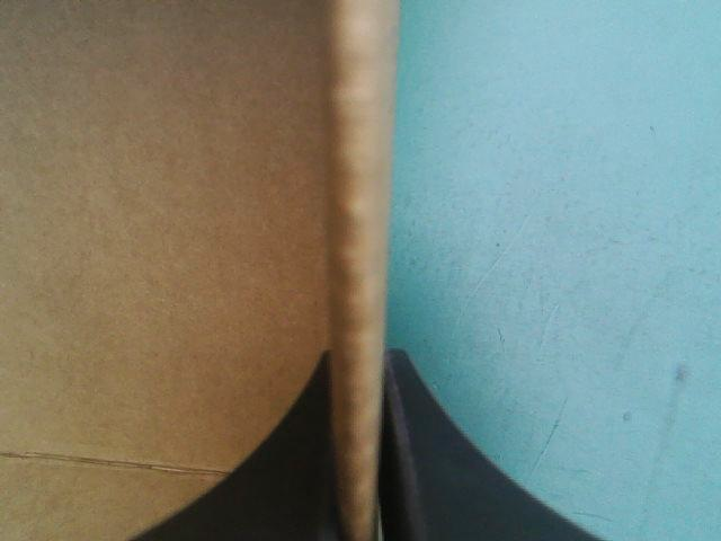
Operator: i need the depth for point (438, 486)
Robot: About 7.1 cm
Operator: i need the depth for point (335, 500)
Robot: About 6.9 cm
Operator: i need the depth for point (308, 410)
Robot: About 9.1 cm
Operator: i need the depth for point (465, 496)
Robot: About 6.9 cm
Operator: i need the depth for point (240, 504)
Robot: About 6.6 cm
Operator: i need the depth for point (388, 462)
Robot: About 8.8 cm
